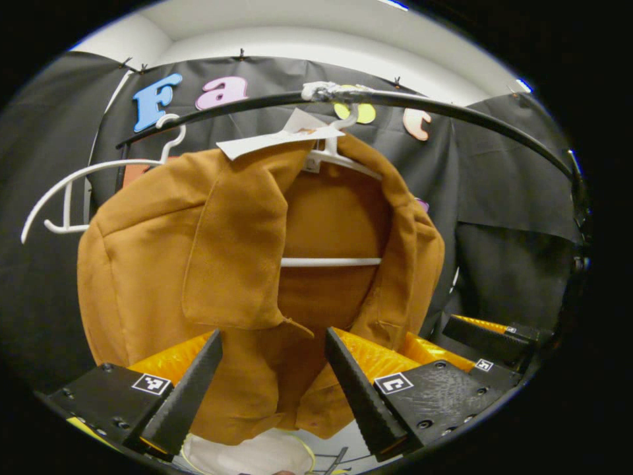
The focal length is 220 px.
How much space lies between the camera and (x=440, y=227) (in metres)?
0.728

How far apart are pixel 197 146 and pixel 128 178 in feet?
1.007

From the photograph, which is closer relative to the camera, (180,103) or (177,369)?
(177,369)

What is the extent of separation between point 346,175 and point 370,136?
25.32 inches

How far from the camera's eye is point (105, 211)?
3.33 inches

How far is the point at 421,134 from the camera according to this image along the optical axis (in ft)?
2.324

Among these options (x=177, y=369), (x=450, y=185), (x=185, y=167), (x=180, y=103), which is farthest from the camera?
(x=450, y=185)

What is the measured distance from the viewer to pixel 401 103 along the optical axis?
0.130 meters

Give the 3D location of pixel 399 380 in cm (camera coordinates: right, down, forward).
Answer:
(4.0, 6.6, 6.5)

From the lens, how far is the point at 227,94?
527mm

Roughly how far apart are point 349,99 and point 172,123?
0.214m

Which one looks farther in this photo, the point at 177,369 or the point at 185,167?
the point at 185,167

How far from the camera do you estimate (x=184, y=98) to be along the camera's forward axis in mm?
495

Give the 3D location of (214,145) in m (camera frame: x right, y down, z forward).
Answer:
(-0.315, -0.347, 0.567)

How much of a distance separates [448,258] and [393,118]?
64.8 centimetres

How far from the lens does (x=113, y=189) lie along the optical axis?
492 millimetres

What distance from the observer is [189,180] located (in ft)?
0.360

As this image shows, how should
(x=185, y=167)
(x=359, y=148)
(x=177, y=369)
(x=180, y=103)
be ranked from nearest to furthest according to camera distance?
1. (x=177, y=369)
2. (x=185, y=167)
3. (x=359, y=148)
4. (x=180, y=103)

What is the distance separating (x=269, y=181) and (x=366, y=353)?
4.88 inches

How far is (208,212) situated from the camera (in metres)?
0.114

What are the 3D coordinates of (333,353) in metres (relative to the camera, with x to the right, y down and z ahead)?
(0.015, 0.083, 0.116)

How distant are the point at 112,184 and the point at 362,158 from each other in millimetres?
873

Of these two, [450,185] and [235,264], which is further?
[450,185]
